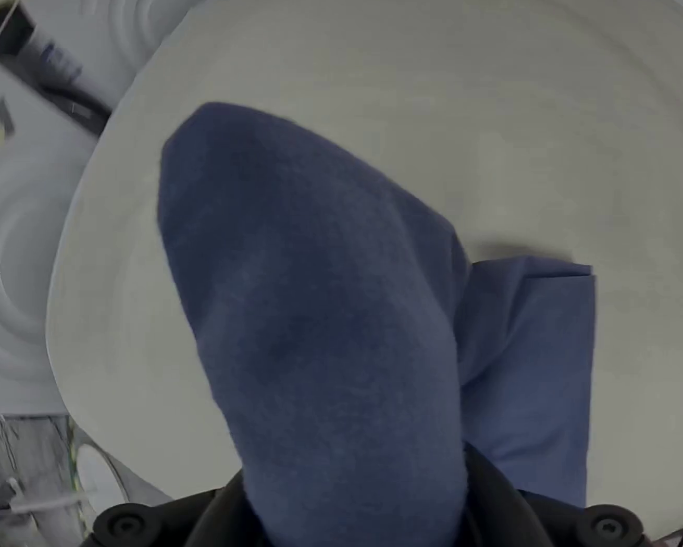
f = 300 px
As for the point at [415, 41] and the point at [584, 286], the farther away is the point at [415, 41].
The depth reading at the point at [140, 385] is 21.0 cm.
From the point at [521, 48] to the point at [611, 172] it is 14.8 cm.
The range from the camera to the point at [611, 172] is 15.6 cm.
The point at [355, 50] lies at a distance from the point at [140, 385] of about 35.8 cm.
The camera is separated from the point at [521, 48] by 19.4 cm.
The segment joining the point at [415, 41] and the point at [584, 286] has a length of 25.3 cm.
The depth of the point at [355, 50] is 22.9 cm.
